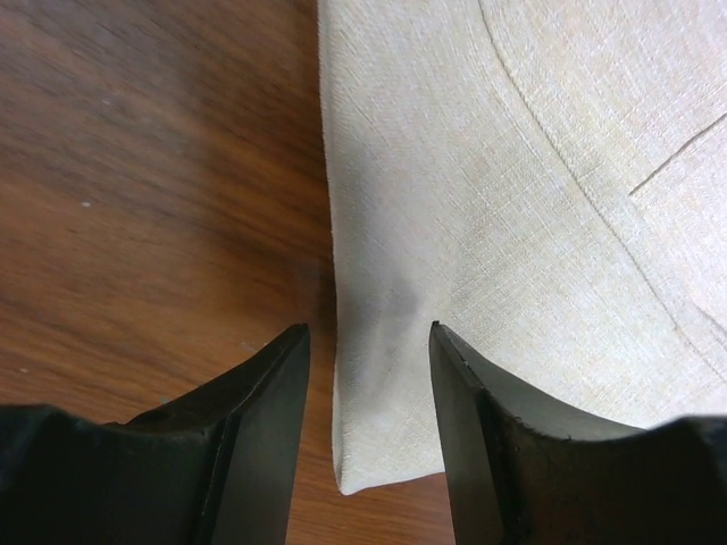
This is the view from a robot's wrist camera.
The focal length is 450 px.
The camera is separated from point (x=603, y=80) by 13.4 centimeters.
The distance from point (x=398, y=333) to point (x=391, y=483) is 8.6 centimeters.
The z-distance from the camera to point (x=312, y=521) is 24.0 centimeters.
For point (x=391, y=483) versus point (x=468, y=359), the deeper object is point (x=391, y=483).
